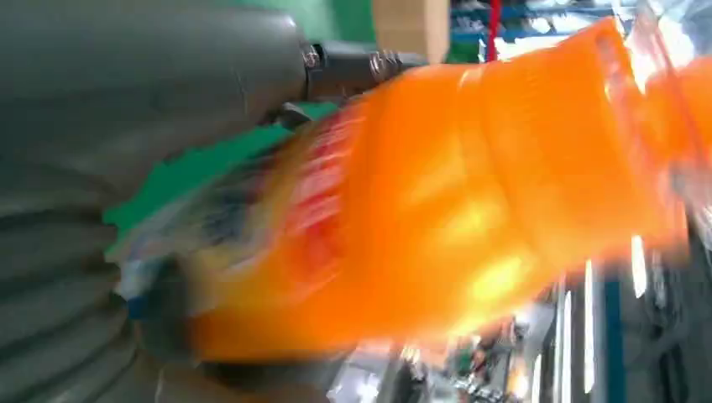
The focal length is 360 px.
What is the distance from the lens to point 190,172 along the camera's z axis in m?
0.378

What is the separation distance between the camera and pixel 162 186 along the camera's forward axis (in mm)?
351

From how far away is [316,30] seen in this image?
566mm

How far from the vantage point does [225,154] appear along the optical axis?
0.422 meters

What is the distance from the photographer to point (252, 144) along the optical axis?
463 mm

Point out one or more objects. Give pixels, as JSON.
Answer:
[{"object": "bottle", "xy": [470, 184]}]

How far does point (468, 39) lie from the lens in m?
2.645
